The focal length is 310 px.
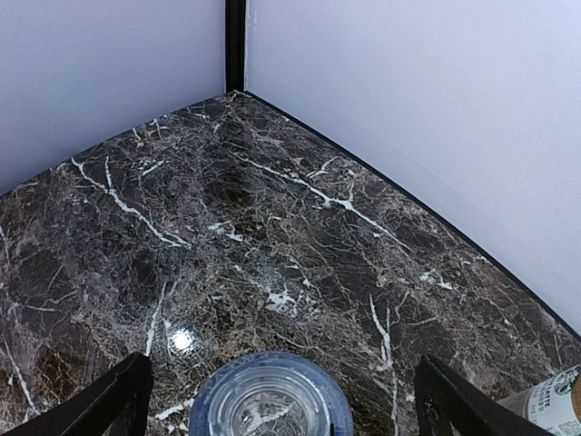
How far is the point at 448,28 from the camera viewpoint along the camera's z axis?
286mm

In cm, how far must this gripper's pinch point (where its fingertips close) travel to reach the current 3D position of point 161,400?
19.5

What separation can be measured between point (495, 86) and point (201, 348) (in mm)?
419

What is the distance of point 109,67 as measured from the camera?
16.77 inches

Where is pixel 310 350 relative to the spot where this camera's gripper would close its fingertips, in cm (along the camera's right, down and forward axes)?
(2.6, 6.8, 17.4)

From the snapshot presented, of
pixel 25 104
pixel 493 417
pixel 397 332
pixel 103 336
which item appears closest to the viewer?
pixel 493 417

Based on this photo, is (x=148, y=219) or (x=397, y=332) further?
(x=148, y=219)

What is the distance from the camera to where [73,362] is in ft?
0.749

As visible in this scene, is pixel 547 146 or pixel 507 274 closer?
pixel 547 146

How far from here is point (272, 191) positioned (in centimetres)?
40.1

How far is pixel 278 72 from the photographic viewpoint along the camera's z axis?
539 mm

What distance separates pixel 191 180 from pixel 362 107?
0.899ft

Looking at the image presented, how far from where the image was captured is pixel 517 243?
0.338m

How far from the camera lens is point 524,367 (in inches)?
9.88

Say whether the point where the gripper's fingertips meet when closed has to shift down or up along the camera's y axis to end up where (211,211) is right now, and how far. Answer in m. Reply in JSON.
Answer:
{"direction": "up", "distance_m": 0.061}

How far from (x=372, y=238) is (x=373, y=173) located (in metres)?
0.127

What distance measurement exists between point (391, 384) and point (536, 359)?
20.1 cm

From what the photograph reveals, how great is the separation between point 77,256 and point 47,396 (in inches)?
6.43

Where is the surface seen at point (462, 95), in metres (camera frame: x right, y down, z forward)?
(0.221, -0.151, 0.317)

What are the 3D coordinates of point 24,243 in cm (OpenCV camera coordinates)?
(-33.5, 3.2, 30.7)

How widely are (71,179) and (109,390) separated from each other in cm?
43.2

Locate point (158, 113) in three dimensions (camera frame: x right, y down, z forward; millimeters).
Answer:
(-242, -207, 553)

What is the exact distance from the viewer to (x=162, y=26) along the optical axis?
1.472 ft

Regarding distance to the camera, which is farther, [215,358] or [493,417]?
[215,358]

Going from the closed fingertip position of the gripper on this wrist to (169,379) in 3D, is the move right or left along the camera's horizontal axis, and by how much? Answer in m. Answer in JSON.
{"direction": "left", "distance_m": 0.099}

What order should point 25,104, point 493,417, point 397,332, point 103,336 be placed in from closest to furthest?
point 493,417 < point 103,336 < point 397,332 < point 25,104

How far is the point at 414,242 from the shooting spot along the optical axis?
0.362m
